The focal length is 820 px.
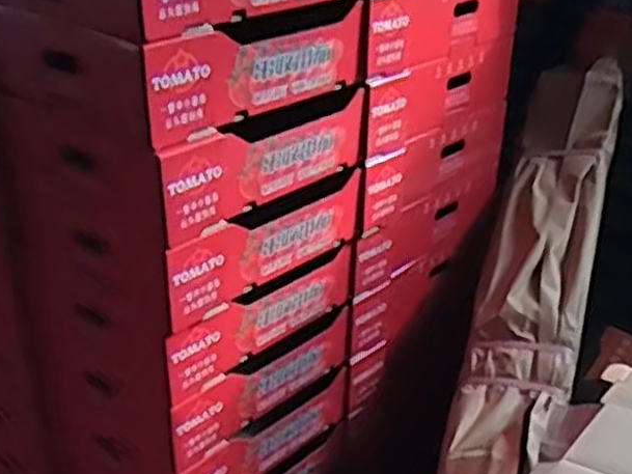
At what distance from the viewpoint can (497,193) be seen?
1.32 meters

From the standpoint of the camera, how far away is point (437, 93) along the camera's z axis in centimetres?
110.0

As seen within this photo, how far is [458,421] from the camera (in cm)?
108.6

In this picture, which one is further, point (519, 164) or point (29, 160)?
point (519, 164)

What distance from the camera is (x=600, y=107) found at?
1.32m

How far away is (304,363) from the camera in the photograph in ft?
3.51

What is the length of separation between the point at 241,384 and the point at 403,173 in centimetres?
34.9

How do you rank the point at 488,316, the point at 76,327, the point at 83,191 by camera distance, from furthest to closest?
1. the point at 488,316
2. the point at 76,327
3. the point at 83,191

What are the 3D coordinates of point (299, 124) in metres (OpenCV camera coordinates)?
(-0.018, -0.124, 0.906)

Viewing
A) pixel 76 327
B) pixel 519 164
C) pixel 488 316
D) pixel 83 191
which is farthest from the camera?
pixel 519 164

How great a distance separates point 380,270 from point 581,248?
0.31 metres

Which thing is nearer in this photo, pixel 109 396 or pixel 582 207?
pixel 109 396

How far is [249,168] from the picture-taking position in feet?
2.83

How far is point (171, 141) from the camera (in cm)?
77.3

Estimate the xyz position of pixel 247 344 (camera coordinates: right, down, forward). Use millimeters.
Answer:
(-81, 128, 969)

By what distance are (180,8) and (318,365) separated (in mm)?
534

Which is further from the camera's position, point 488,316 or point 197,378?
point 488,316

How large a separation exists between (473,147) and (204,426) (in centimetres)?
59.2

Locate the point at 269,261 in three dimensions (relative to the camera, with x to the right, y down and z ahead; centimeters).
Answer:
(-5.3, 2.9, 93.4)

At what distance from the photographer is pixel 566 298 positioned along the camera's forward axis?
1158 mm

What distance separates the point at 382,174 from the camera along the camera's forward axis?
103.2 cm

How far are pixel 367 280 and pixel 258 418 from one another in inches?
9.28

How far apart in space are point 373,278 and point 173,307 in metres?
0.36
